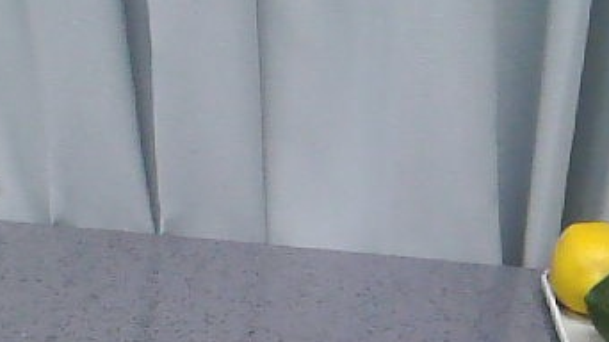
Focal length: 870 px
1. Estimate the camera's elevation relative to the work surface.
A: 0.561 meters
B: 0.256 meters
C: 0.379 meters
B
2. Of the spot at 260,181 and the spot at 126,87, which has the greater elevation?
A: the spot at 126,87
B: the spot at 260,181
A
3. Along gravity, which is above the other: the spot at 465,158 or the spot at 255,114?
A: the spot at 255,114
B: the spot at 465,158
A
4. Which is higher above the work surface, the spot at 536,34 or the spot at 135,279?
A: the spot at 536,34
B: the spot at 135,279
A
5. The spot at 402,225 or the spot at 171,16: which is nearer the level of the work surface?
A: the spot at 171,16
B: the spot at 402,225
B
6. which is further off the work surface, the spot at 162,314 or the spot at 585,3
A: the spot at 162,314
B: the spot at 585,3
B
